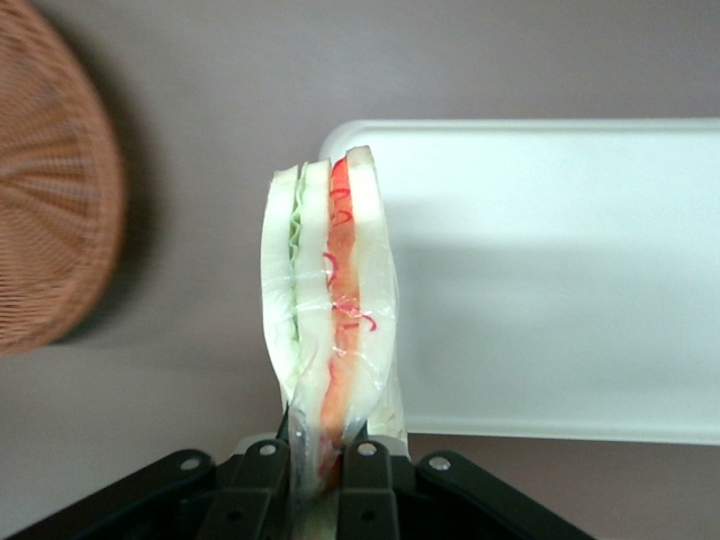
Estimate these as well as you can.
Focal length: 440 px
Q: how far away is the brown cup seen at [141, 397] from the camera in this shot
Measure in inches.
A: Not visible
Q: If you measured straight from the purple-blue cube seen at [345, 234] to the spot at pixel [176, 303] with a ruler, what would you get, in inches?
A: Not found
Q: Find any tray and give the pixel.
A: [563, 280]
Q: Work out how far the sandwich is from the camera's viewpoint. Measure in inches.
A: 5.5 inches
